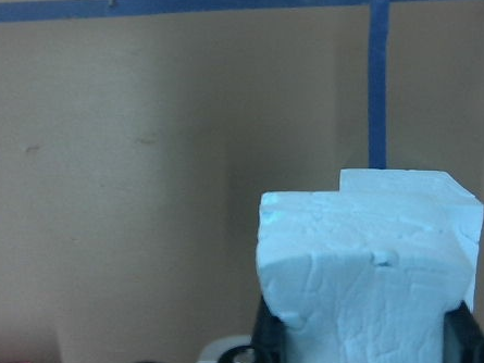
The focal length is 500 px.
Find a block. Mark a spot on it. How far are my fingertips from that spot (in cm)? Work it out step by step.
Where the fingertips would meet: pixel (357, 308), depth ≈ 16.0 cm
Block: pixel (362, 270), depth ≈ 13.6 cm
Forward = object depth - fingertip depth = 13.6 - 16.0 = -2.4 cm
Right of the fingertips ≈ 0.0 cm
Down from the fingertips ≈ -1.9 cm
Straight-line distance = √(forward² + right² + down²) = √((-2.4)² + 0.0² + (-1.9)²) = 3.1 cm
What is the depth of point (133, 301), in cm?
29.4
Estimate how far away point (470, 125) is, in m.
0.284
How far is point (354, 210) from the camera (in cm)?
16.3
